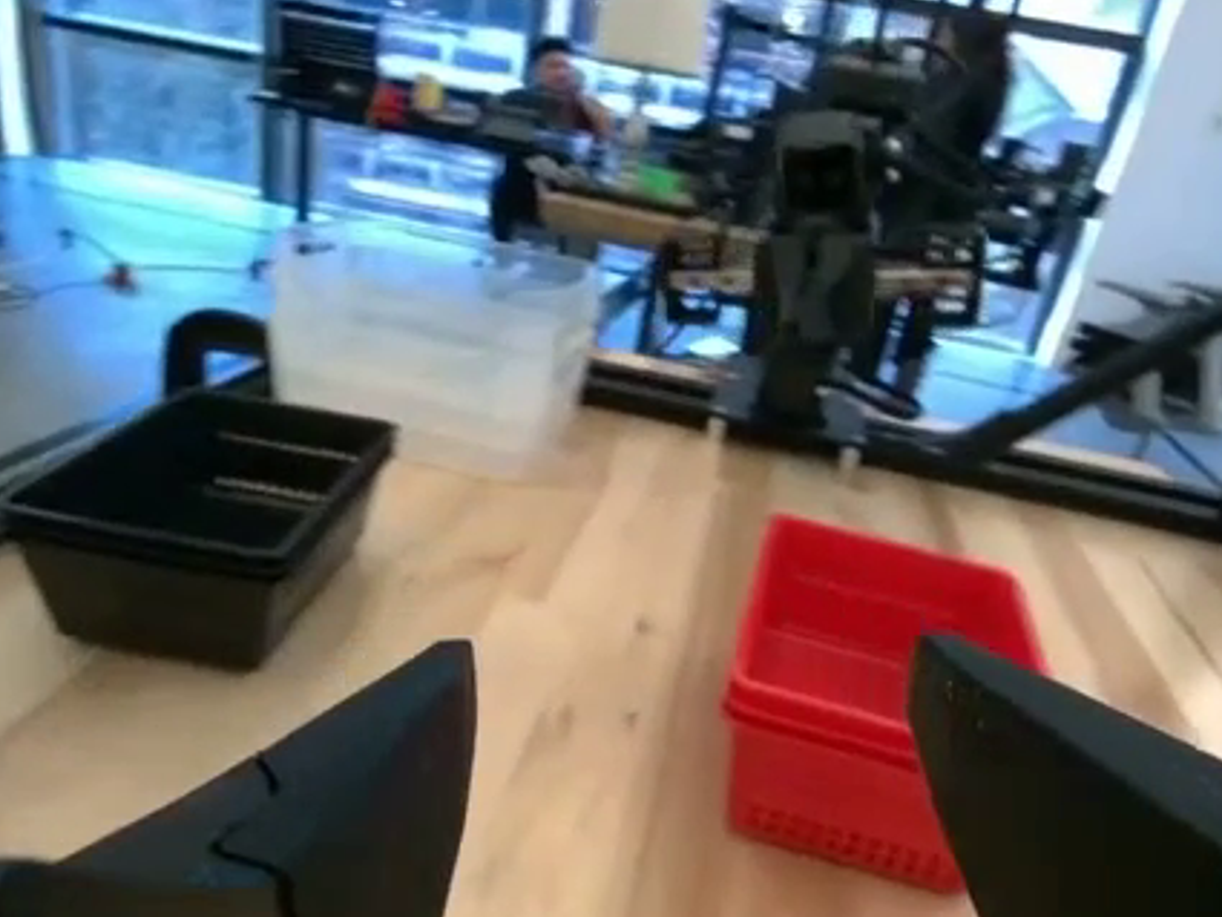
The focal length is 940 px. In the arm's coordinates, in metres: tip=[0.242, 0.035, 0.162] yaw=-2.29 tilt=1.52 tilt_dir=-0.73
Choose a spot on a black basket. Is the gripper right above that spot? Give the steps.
Black basket: pixel (205, 504)
Spot straight below the gripper: below the picture
Offset right in the picture ≈ -0.191 m
Offset up in the picture ≈ 0.343 m
Picture right, in the arm's axes = (cos(yaw), sin(yaw)) = (cos(-2.29), sin(-2.29)) = (-0.659, -0.752)
Picture up, in the arm's axes = (-sin(yaw), cos(yaw)) = (0.752, -0.659)
Move = offset right × picture right + offset up × picture up = -0.191 × (-0.659, -0.752) + 0.343 × (0.752, -0.659) = (0.384, -0.082) m
New position = tip + move = (0.242, 0.035) + (0.384, -0.082) = (0.626, -0.047) m
Distance to move = √(0.384² + (-0.082)²) = 0.393 m
Lined up (within 0.02 m)? 0.393 ≥ 0.02, so no
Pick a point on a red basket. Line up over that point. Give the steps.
Red basket: pixel (858, 593)
Spot straight below the gripper: below the picture
Offset right in the picture ≈ 0.132 m
Offset up in the picture ≈ 0.300 m
Picture right, in the arm's axes = (cos(yaw), sin(yaw)) = (cos(-2.29), sin(-2.29)) = (-0.659, -0.752)
Picture up, in the arm's axes = (-sin(yaw), cos(yaw)) = (0.752, -0.659)
Move = offset right × picture right + offset up × picture up = 0.132 × (-0.659, -0.752) + 0.300 × (0.752, -0.659) = (0.139, -0.297) m
New position = tip + move = (0.242, 0.035) + (0.139, -0.297) = (0.381, -0.262) m
Distance to move = √(0.139² + (-0.297)²) = 0.328 m
Lined up before moving (within 0.02 m)? 0.328 ≥ 0.02, so no
